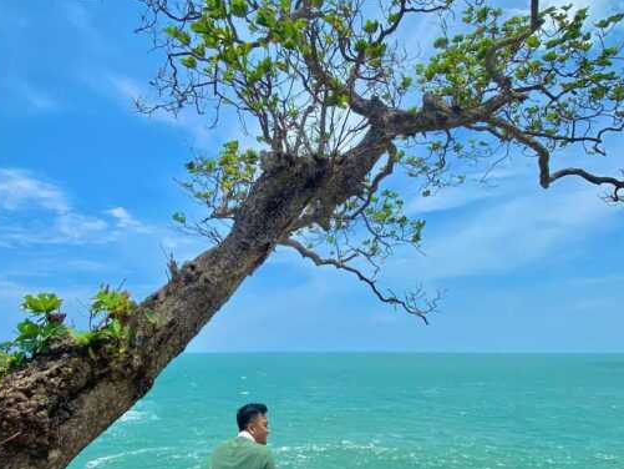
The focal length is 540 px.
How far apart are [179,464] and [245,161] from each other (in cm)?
1829

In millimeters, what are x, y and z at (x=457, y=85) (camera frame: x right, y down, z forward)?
(1430, -1464, 5357)

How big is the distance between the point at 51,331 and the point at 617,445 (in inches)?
1251

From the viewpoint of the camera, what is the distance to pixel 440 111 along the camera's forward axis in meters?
5.15

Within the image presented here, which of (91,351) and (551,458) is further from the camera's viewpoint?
(551,458)

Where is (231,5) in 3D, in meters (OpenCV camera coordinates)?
(-0.58, -1.63, 3.84)

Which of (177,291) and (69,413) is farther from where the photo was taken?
(177,291)

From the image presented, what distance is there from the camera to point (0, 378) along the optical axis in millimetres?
3142

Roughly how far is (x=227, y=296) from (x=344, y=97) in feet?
7.55

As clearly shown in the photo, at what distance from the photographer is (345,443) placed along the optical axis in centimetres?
2698

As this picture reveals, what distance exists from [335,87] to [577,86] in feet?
11.2

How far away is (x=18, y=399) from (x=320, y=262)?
4.44 metres

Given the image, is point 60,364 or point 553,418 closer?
point 60,364

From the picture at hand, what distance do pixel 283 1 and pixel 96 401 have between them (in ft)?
10.3

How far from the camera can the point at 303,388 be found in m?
71.9

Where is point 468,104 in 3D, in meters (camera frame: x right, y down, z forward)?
(1.74, -1.44, 6.04)

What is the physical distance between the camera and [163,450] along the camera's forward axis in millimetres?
25136

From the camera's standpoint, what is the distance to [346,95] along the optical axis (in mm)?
5165

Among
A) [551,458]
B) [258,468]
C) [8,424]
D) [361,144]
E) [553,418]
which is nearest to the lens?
[8,424]

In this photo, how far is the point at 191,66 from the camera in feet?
14.5

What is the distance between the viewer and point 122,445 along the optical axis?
1021 inches

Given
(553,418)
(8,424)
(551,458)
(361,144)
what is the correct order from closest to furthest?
(8,424) < (361,144) < (551,458) < (553,418)

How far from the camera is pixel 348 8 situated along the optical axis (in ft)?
16.0
